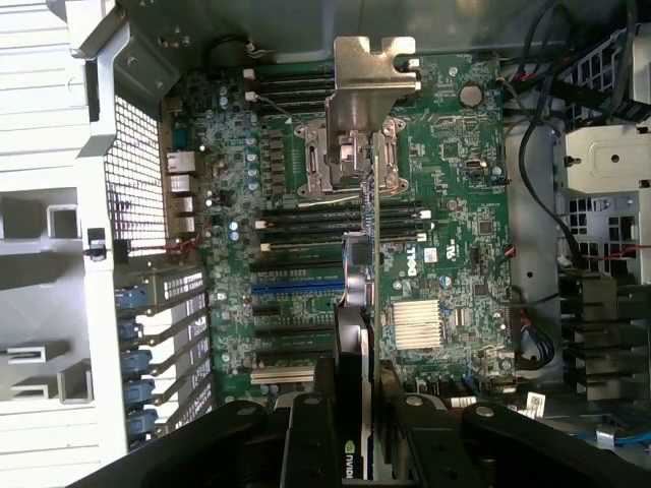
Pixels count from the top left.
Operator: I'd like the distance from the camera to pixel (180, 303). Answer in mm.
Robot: 310 mm
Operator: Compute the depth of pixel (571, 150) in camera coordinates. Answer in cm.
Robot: 29.2 cm
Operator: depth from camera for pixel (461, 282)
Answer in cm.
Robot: 37.5 cm
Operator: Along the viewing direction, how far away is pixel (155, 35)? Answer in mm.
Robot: 269 mm
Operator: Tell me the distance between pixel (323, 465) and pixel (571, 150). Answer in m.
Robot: 0.300 m
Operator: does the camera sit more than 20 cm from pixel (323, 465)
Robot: nope
